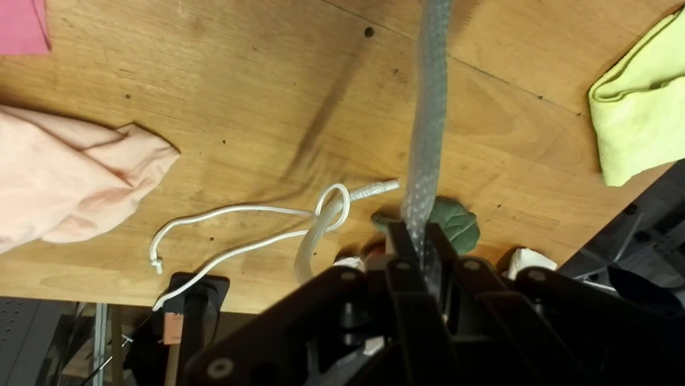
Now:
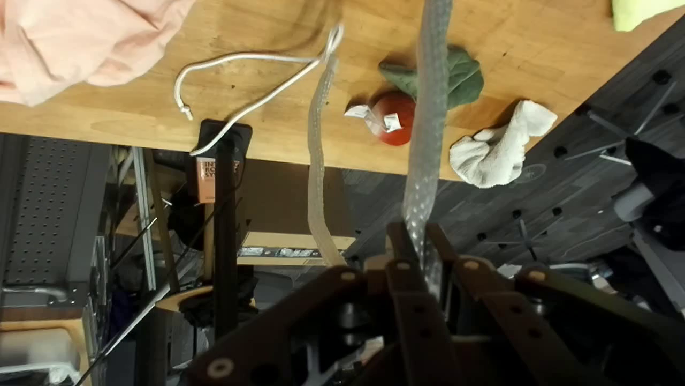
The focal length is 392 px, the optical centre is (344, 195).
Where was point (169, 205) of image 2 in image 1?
[129, 341]
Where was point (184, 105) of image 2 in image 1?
[157, 258]
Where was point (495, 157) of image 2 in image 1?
hidden
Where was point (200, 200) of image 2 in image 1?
[165, 340]
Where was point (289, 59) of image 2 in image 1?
[276, 210]
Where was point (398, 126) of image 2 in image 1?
hidden
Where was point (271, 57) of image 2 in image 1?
[256, 209]
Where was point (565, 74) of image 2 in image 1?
[560, 223]
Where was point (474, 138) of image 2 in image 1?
hidden
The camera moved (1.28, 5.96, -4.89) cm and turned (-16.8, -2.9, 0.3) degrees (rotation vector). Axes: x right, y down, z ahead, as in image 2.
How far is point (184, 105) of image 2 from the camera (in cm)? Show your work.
In image 1: (157, 258)
Lens distortion: small
Corrected for the turn = (157, 258) rotated by (16.8, 2.9, -0.3) degrees = (182, 143)
Shift in y = 143 − 105 = 38 px
Pixels from centre = 143 − 195 = -52 px
Depth = (focal length × move down − pixels from centre × move ahead) / shift = (392 × 5.96 − (-52) × (-4.89)) / 38 = (2336.32 − 254.28) / 38 = 2082.04 / 38 = 54.8 cm
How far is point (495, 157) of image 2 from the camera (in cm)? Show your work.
In image 1: hidden, so can't triangulate
Estimated depth ≈ 69.5 cm
